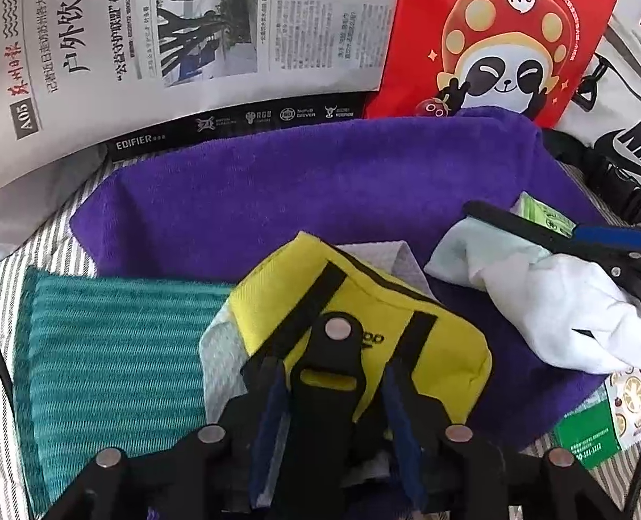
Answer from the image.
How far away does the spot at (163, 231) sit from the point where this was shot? around 18.4 centimetres
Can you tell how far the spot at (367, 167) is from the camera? around 23.4 centimetres
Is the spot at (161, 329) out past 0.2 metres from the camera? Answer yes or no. no
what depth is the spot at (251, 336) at around 12.8 centimetres
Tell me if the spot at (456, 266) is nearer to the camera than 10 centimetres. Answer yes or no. no
